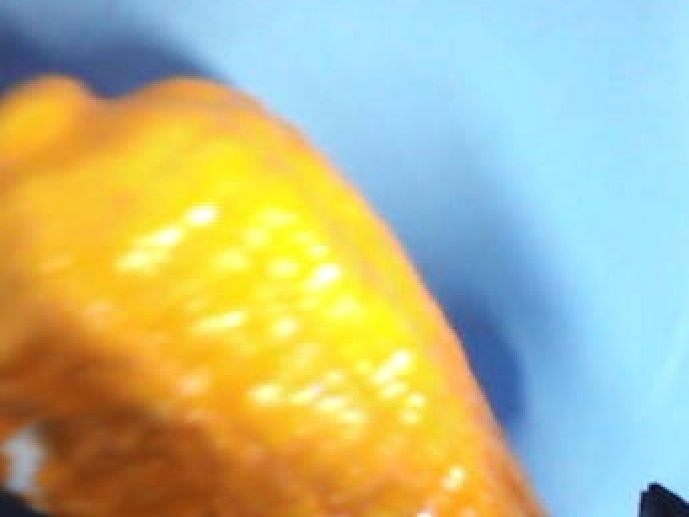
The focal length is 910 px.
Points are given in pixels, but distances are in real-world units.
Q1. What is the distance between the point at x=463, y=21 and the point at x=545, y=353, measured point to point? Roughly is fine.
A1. approximately 62 mm

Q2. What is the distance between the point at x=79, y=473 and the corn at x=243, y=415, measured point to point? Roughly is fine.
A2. approximately 16 mm

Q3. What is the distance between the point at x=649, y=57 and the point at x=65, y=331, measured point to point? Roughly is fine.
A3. approximately 116 mm

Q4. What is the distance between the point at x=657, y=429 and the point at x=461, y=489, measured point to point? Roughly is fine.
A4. approximately 91 mm

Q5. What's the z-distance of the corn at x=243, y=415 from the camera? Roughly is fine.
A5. approximately 86 mm

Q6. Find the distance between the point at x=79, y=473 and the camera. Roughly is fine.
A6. approximately 86 mm

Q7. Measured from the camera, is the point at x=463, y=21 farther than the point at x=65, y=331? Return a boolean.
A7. true

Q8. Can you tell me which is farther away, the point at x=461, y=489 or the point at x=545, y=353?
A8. the point at x=545, y=353

